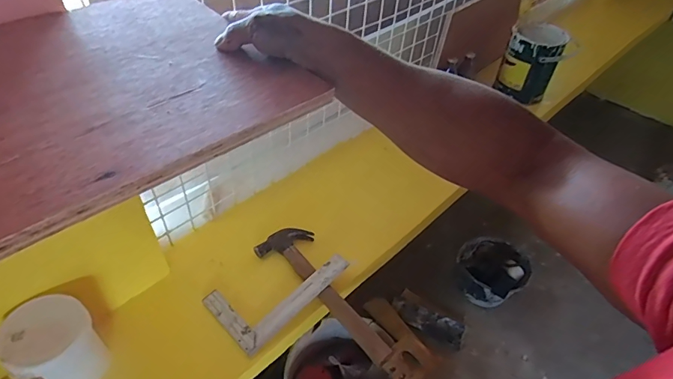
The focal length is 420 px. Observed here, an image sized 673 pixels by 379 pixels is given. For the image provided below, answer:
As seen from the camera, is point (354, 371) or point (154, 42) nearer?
point (154, 42)

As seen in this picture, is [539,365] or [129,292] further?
[539,365]

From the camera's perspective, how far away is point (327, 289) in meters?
0.836

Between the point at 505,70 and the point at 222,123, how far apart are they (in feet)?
3.959

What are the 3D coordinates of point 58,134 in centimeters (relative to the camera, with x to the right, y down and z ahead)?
(-21.2, -4.2, 32.2)

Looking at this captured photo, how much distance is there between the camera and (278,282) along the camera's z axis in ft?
2.935

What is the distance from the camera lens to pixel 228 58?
0.420 m

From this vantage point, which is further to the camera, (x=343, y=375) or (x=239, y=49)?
(x=343, y=375)

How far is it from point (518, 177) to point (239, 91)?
251mm

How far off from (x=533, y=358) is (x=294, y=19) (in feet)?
4.973

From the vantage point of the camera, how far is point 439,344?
1514 millimetres

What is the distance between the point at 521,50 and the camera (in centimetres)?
125.2

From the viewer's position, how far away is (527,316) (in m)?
1.536

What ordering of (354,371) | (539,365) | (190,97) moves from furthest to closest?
(539,365)
(354,371)
(190,97)

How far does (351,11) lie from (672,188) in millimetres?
1624

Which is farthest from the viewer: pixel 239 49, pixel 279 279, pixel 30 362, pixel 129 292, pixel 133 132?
pixel 279 279

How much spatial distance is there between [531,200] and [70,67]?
1.385ft

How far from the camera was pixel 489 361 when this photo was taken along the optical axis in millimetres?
1435

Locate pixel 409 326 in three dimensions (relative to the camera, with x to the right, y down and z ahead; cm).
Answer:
(27.2, 50.8, 156.5)

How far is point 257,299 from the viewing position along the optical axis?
88.2 centimetres

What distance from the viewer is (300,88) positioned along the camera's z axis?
0.393 meters

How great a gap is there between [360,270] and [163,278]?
1.354 feet

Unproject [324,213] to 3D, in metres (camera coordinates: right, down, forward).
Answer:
(-0.033, 0.068, 1.213)
